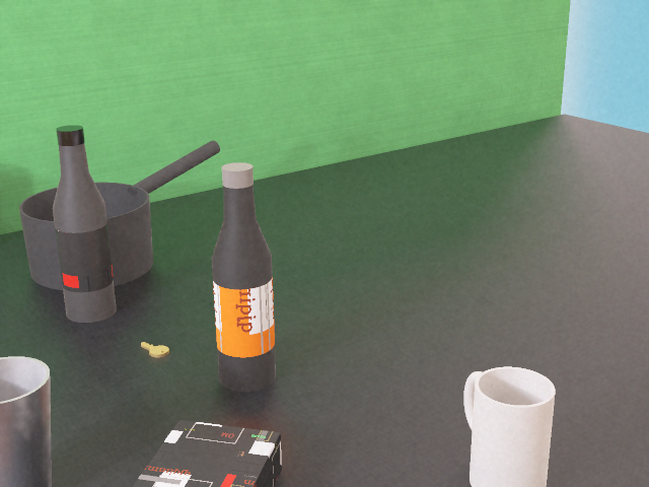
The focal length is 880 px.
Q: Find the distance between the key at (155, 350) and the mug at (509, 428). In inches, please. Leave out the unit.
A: 17.2
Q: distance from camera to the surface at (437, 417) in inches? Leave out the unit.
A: 33.8
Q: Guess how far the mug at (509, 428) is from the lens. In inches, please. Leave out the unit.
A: 27.9
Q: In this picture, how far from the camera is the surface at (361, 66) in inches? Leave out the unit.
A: 66.2
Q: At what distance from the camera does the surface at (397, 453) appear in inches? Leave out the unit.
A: 31.7
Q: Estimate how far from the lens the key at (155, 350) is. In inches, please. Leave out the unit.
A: 38.8
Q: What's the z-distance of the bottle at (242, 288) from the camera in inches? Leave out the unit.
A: 34.1
